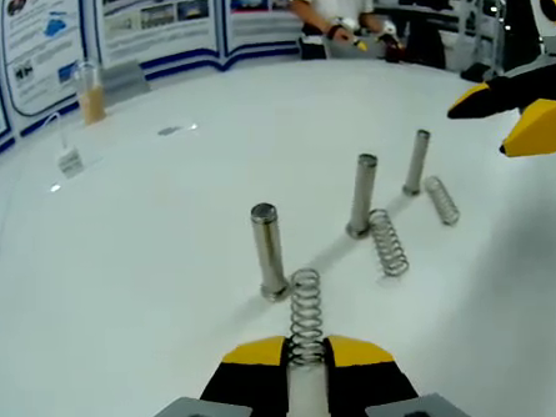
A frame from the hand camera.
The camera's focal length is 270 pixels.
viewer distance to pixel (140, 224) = 20.6 cm
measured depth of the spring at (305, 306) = 13.5 cm
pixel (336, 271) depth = 15.4 cm
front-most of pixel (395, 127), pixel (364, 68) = pixel (395, 127)
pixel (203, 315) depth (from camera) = 13.6 cm
